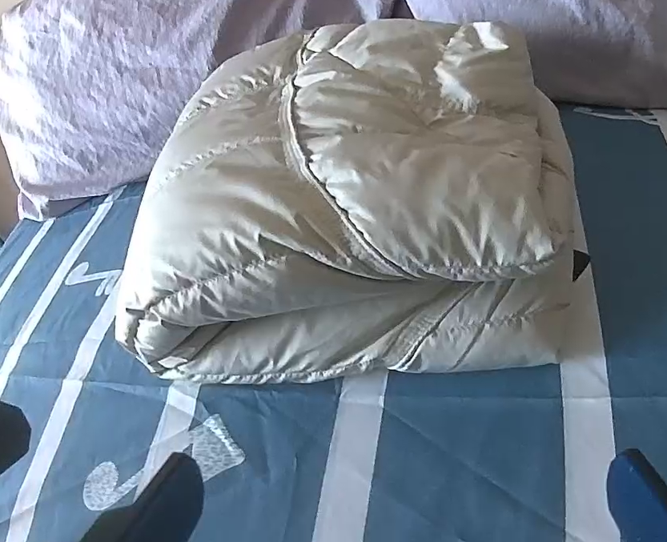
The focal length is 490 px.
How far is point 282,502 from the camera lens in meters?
0.254

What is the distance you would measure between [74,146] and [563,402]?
2.105 ft

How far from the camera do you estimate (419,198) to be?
223 mm

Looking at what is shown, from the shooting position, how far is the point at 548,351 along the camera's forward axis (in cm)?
25.2

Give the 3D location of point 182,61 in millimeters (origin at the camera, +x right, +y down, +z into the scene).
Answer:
(-178, -240, 511)

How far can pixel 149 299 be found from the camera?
27.3 cm

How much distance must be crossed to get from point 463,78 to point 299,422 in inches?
9.18

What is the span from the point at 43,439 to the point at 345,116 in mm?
340

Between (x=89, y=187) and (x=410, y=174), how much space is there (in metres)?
0.551

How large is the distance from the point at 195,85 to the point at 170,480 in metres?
0.516

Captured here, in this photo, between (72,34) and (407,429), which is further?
(72,34)

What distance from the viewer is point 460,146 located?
0.233 m

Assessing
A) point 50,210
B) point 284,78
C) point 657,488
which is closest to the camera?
point 657,488

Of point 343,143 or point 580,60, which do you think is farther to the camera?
point 580,60

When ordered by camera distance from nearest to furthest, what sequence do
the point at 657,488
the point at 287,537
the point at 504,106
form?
the point at 657,488, the point at 287,537, the point at 504,106

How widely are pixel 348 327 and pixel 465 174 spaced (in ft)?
0.341

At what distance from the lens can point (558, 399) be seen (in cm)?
24.2

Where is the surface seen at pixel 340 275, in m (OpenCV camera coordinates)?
(0.004, 0.002, 0.244)

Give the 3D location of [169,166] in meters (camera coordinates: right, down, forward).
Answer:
(-0.114, -0.073, 0.323)

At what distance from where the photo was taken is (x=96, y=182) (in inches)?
24.29

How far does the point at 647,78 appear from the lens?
0.393 m

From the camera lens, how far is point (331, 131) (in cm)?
26.5

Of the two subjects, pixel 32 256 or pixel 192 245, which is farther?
pixel 32 256
